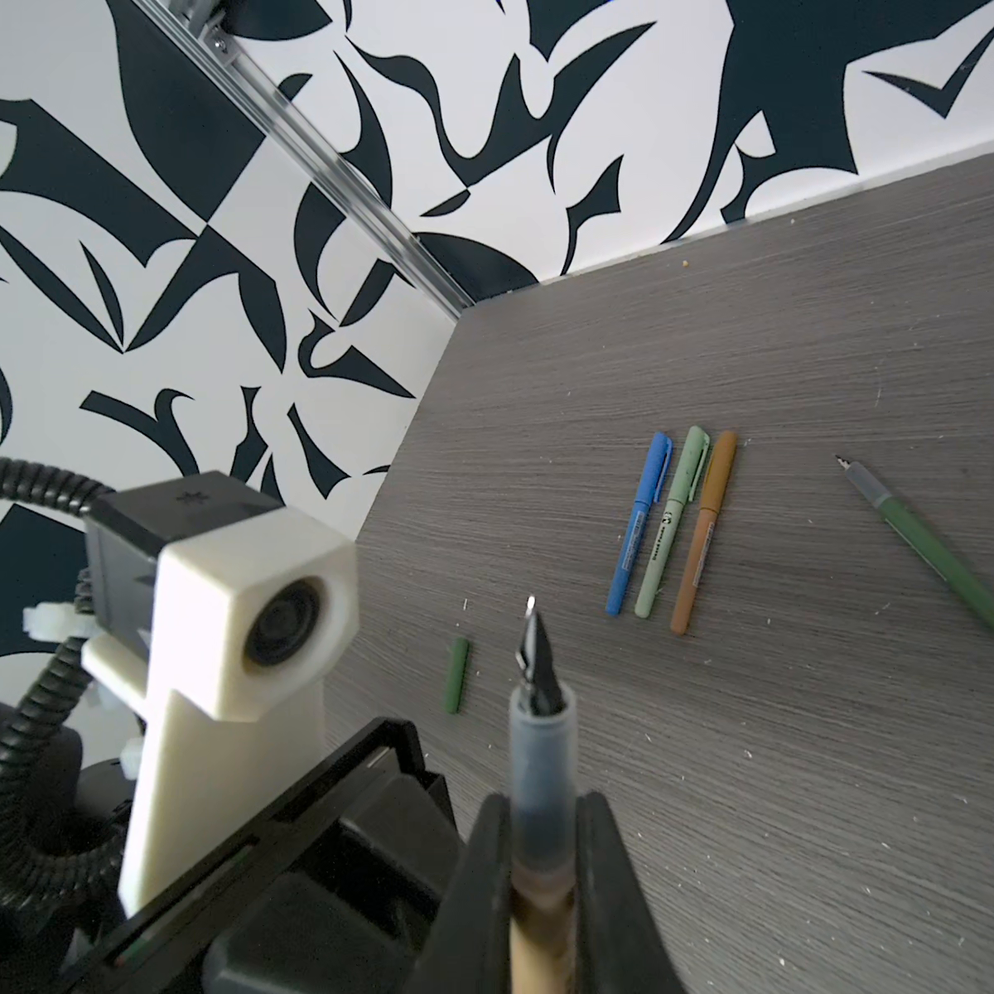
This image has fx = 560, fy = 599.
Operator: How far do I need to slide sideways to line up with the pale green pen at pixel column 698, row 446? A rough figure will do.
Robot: Approximately 12 cm right.
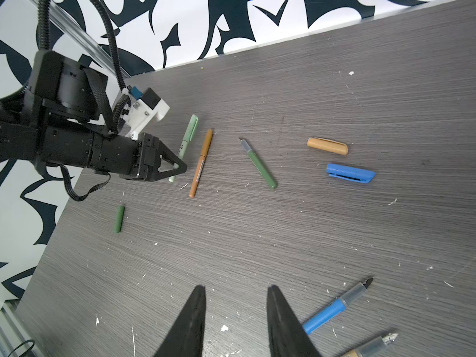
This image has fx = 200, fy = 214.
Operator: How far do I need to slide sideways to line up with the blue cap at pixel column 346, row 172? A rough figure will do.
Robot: Approximately 15 cm right.
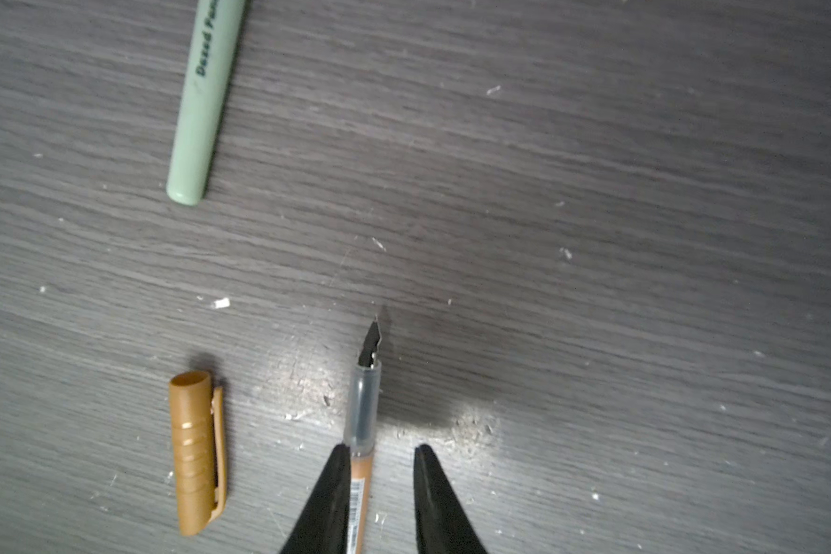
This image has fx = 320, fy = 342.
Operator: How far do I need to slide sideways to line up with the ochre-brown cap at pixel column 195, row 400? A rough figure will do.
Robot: Approximately 7 cm left.
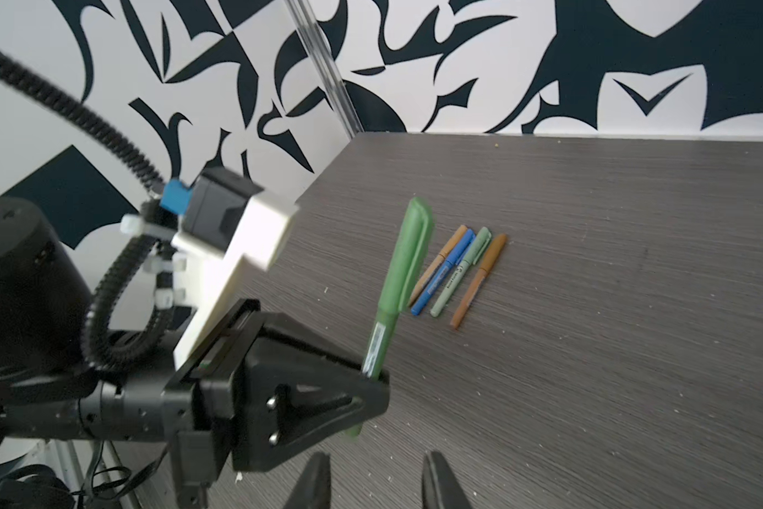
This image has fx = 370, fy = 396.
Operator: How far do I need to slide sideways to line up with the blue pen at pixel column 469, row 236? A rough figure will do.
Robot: Approximately 13 cm right.
